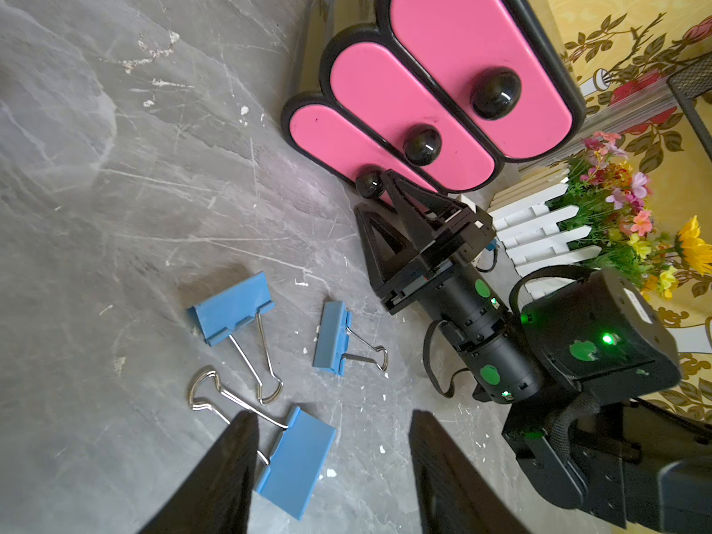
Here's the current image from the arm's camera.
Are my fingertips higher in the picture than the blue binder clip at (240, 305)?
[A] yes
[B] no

B

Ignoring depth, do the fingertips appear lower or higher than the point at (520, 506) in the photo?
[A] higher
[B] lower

A

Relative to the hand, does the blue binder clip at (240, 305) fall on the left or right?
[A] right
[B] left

B

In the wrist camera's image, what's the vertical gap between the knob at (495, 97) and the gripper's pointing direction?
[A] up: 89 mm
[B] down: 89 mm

A

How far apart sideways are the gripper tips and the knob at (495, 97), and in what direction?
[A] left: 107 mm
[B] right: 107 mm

B

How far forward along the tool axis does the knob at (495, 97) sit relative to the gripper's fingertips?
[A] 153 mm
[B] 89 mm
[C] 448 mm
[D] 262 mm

A

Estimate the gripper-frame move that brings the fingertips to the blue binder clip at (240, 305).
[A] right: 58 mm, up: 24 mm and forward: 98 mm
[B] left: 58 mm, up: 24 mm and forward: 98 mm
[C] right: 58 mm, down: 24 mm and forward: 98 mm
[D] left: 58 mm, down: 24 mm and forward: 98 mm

D

